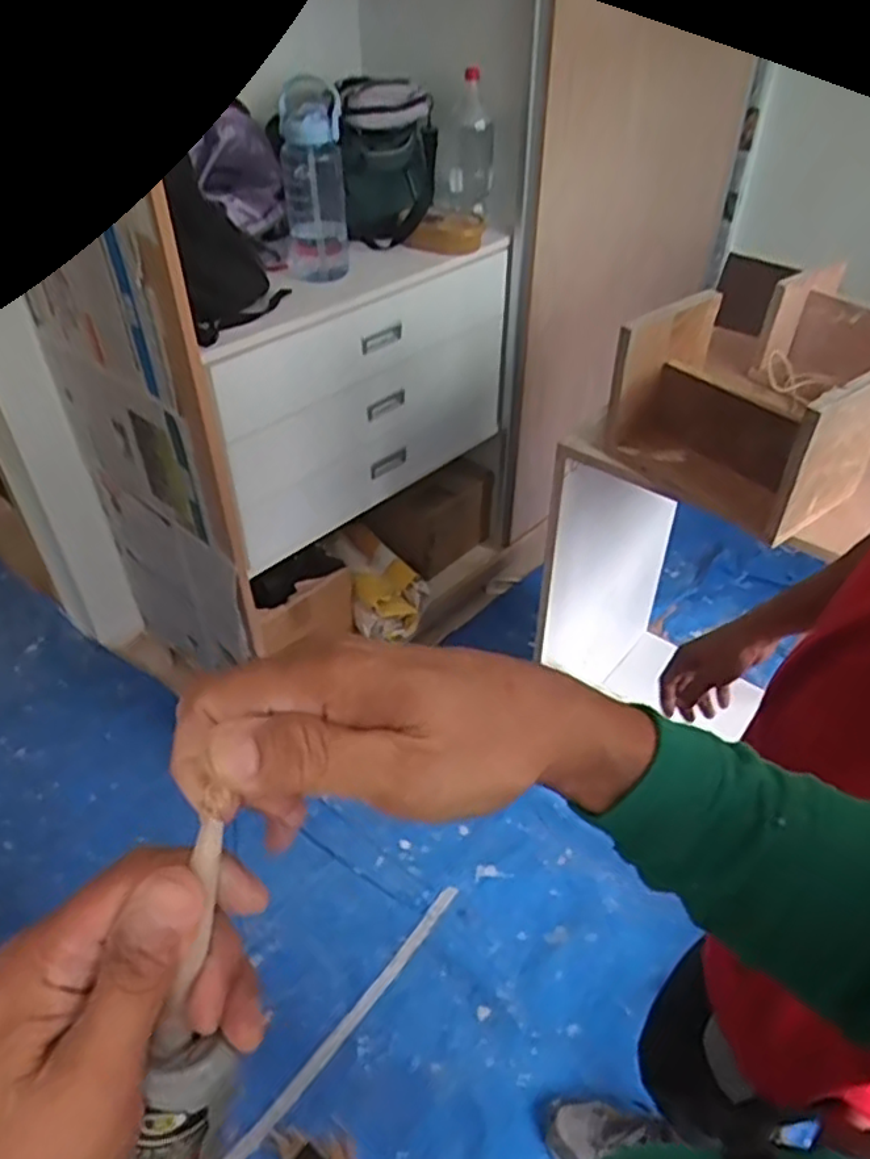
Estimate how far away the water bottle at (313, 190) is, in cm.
142.6
